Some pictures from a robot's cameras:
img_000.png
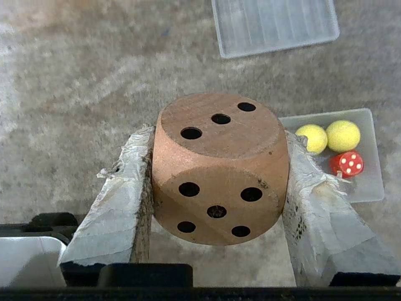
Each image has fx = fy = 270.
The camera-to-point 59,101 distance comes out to 25.4 inches.
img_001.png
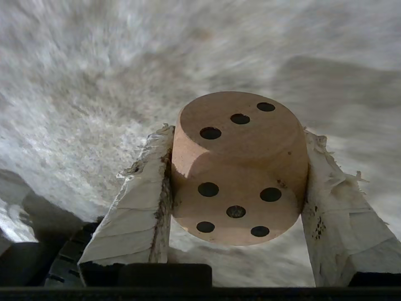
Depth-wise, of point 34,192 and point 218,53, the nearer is point 218,53.
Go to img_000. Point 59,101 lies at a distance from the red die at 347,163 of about 26.0 inches.
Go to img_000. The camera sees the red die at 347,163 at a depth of 21.5 inches.
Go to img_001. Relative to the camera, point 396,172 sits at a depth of 8.0 inches.
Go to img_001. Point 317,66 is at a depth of 6.7 inches.
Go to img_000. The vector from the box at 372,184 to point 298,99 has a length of 9.3 inches.
